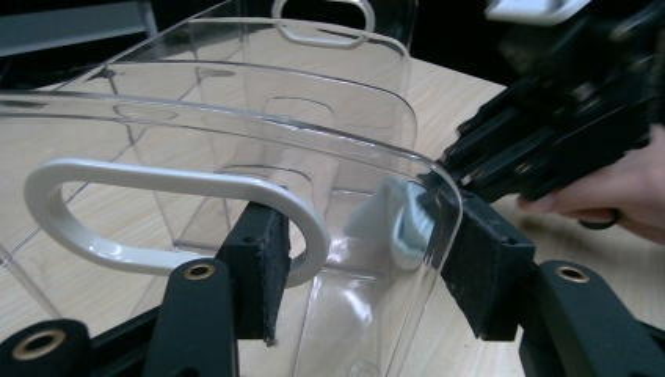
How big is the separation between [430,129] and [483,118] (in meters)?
0.17

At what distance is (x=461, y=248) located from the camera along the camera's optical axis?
8.8 cm

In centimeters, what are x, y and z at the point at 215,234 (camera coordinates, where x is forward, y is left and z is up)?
(23.6, 8.1, -3.2)

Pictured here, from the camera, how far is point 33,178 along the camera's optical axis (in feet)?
0.29

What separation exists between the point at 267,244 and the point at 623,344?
64 millimetres

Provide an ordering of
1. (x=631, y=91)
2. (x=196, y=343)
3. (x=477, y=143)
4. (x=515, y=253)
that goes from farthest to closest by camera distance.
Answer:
(x=477, y=143), (x=631, y=91), (x=515, y=253), (x=196, y=343)

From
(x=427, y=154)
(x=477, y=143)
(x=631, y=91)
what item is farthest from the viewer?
(x=427, y=154)

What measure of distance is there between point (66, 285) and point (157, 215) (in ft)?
0.23

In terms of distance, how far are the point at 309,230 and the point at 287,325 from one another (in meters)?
0.12

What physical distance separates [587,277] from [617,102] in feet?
0.43

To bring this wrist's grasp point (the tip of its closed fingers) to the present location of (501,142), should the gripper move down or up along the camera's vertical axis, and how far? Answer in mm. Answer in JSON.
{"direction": "up", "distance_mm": 35}

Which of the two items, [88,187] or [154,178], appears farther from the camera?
[88,187]

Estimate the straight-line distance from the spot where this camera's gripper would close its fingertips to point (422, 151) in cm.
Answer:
24.6

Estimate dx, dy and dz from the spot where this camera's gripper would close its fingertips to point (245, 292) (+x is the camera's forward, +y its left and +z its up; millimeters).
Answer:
(-41, 28, -15)

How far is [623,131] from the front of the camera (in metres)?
0.16

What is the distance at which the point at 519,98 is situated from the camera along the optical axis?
19.3cm

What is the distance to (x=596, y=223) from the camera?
0.22 meters

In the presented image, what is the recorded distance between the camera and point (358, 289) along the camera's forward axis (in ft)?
0.70

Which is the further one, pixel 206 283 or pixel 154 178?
pixel 154 178

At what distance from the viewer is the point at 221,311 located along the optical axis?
0.06 meters

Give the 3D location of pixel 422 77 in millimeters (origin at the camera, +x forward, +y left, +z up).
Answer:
(486, -129, 159)

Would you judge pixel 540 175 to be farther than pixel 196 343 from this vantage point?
Yes

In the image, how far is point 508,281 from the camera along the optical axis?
0.241ft

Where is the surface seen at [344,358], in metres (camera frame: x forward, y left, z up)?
(0.183, -0.006, -0.092)

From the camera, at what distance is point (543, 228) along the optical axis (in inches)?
10.51

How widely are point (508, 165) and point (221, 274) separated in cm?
15.6

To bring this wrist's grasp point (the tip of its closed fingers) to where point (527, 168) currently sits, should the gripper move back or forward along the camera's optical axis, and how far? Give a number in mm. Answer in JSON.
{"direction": "forward", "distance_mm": 51}
